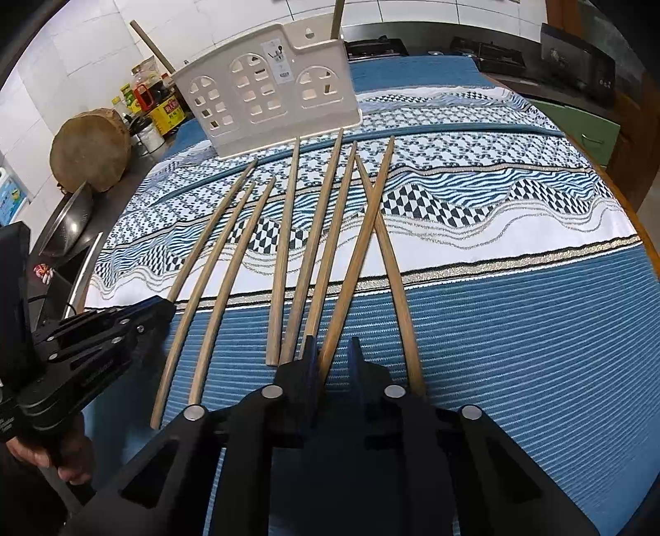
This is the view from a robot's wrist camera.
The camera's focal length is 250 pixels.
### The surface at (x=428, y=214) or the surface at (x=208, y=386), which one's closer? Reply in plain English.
Looks like the surface at (x=208, y=386).

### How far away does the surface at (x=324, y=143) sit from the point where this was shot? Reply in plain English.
Close to 9.4 inches.

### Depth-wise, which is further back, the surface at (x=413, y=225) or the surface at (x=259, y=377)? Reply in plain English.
The surface at (x=413, y=225) is more distant.

